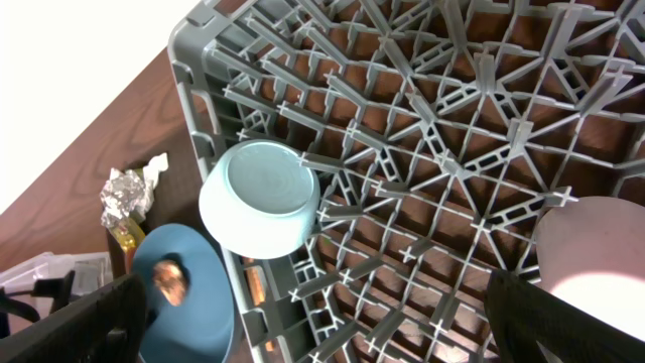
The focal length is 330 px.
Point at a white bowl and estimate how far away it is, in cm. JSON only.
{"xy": [260, 191], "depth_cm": 28.6}
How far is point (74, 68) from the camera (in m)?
0.510
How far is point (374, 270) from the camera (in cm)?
33.2
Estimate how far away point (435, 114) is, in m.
0.308
